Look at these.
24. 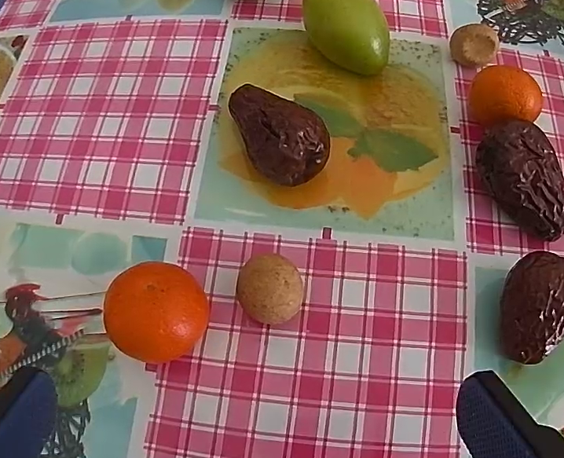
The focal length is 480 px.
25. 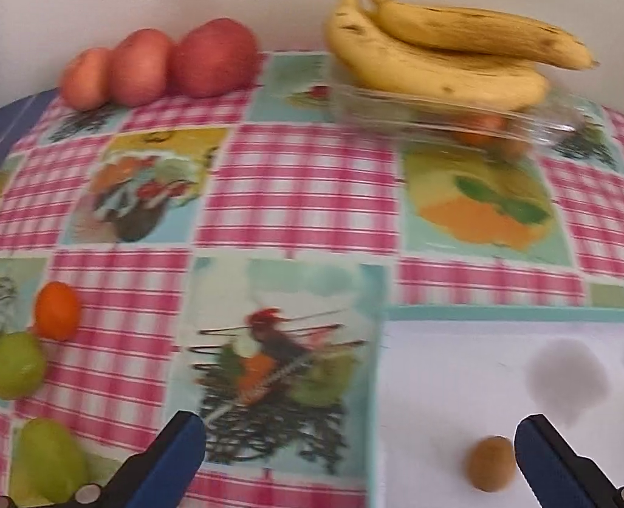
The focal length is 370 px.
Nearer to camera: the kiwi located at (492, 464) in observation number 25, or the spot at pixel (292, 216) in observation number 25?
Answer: the kiwi located at (492, 464) in observation number 25
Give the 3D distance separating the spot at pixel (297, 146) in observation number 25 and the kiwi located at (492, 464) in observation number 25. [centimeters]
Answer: 23.3 centimeters
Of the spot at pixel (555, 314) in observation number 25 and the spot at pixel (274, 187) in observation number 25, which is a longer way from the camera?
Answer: the spot at pixel (274, 187) in observation number 25
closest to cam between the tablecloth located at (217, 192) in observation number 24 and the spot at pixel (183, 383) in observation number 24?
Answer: the spot at pixel (183, 383) in observation number 24
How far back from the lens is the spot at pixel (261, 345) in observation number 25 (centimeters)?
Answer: 19.0 centimeters
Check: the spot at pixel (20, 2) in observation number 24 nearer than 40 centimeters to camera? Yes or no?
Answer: yes
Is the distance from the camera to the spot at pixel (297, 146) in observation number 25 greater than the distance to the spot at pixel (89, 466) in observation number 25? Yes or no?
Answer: yes
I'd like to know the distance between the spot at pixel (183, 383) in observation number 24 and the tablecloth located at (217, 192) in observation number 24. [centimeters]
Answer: 8.3 centimeters
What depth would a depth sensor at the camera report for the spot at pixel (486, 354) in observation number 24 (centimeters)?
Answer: 17.8 centimeters
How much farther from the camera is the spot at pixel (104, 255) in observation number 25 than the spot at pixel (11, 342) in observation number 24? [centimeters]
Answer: 4.1 centimeters
